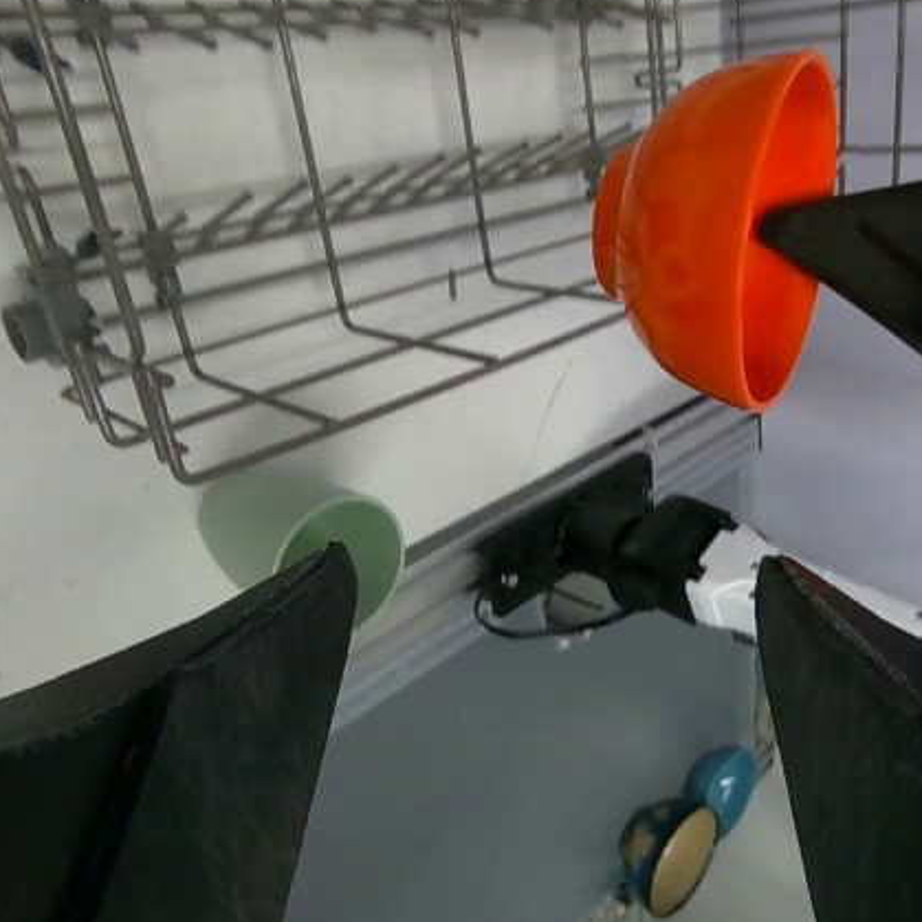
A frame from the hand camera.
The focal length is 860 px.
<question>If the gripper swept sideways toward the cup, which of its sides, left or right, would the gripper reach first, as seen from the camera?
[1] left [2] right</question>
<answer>[2] right</answer>
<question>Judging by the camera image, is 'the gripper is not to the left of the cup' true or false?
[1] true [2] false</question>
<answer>[1] true</answer>
